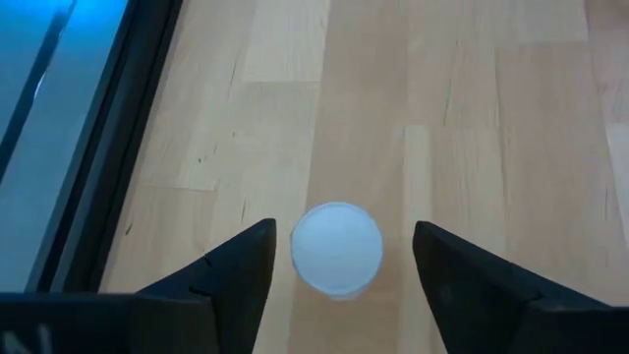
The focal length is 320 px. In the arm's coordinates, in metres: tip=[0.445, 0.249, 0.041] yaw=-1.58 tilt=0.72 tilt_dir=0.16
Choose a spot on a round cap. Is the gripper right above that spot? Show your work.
Round cap: at (336, 249)
Going straight down, the gripper lands at: (346, 235)
Gap right in the image ≈ -0.001 m
Gap up in the image ≈ -0.009 m
Image right, in the arm's axes = (cos(yaw), sin(yaw)) = (cos(-1.58), sin(-1.58)) = (-0.009, -1.000)
Image up, in the arm's axes = (-sin(yaw), cos(yaw)) = (1.000, -0.009)
Move = gap right · image right + gap up · image up = -0.001 · (-0.009, -1.000) + (-0.009) · (1.000, -0.009) = (-0.009, 0.001) m
Goal = tip + move = (0.445, 0.249) + (-0.009, 0.001) = (0.436, 0.250) m
Length of the move = √((-0.009)² + 0.001²) = 0.009 m
Lined up (within 0.02 m)? 0.009 < 0.02, so yes
